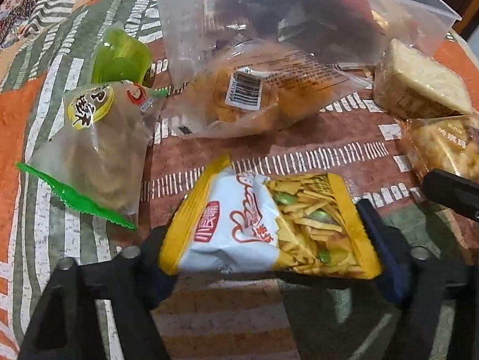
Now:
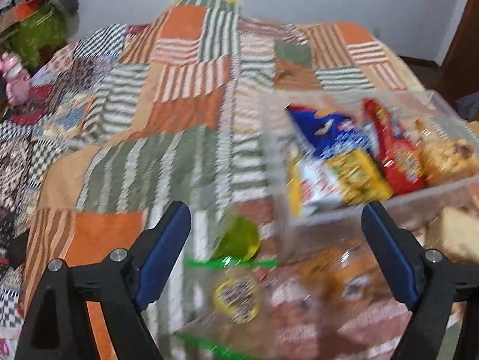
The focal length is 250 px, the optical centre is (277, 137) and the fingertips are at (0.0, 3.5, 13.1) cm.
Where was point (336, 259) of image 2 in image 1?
[226, 50]
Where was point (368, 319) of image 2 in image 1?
[288, 165]
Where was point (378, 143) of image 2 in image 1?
out of view
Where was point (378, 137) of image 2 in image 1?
out of view
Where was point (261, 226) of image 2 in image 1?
[159, 62]
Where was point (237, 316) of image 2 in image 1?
[77, 119]
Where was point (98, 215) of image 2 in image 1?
[13, 91]
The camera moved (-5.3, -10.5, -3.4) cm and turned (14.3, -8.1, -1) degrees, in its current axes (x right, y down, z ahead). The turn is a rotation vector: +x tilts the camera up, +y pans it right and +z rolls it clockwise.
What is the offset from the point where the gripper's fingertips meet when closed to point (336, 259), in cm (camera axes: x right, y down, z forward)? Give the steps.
In image 1: (226, 50)
Lens distortion: too large to triangulate
Estimated depth: about 17.2 cm
Right of the camera: about 4.5 cm
Down from the camera: about 9.3 cm
Offset = (right, down, depth) - fingertips = (4.5, 9.3, 17.2) - (0.0, 3.5, 13.1) = (4.5, 5.8, 4.1) cm
Between the fingers? no
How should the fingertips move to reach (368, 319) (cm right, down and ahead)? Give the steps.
In image 1: (288, 165)
Lens distortion: too large to triangulate
Estimated depth: about 16.0 cm
Right of the camera: about 7.7 cm
Down from the camera: about 15.4 cm
Offset = (right, down, depth) - fingertips = (7.7, 15.4, 16.0) - (0.0, 3.5, 13.1) = (7.7, 11.9, 2.9) cm
Between the fingers? no
